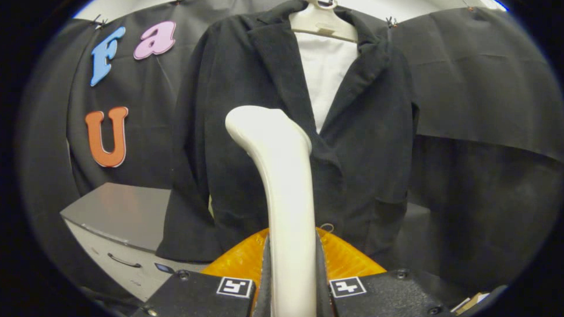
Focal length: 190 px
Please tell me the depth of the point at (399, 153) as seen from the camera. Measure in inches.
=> Roughly 11.1 in
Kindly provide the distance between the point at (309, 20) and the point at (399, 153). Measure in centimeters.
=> Roughly 32.2 cm
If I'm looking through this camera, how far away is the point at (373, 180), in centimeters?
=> Roughly 27.9 cm
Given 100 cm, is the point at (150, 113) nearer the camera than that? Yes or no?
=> Yes
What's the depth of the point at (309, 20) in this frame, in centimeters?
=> Roughly 24.4 cm
